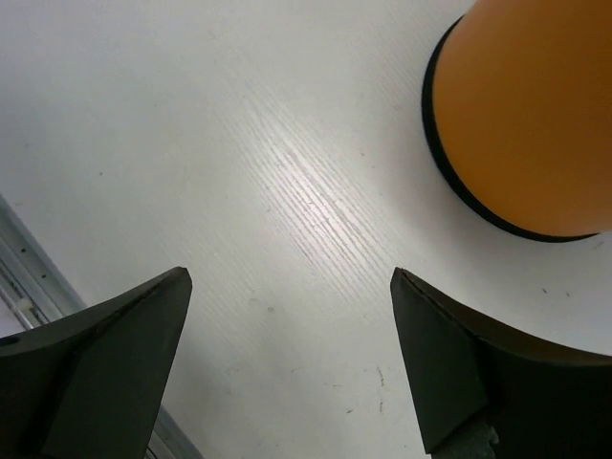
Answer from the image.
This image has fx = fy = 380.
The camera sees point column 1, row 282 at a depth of 273 mm.
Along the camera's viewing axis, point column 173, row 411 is 278 mm out.
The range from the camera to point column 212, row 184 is 300 mm.
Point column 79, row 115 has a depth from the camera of 295 mm.
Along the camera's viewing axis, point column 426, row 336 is 110 mm out.
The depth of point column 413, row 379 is 123 mm.
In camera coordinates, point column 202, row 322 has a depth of 287 mm.
